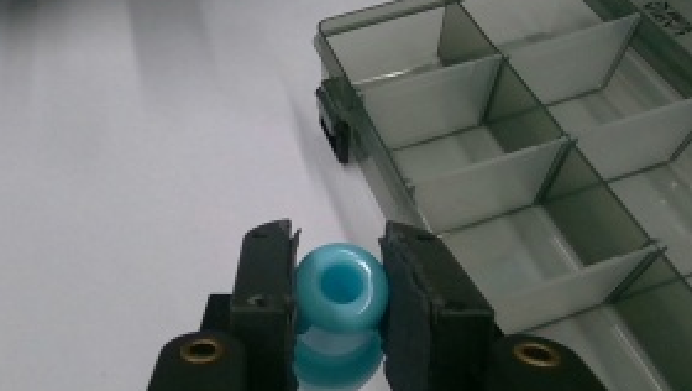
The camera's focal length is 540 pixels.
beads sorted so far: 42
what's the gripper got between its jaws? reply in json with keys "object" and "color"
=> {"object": "bead", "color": "light blue"}
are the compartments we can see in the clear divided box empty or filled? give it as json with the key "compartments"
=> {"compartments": "empty"}
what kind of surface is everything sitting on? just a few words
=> a plain whitish surface
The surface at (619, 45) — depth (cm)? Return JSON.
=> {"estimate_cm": 25.3}
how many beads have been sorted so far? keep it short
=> 42 beads
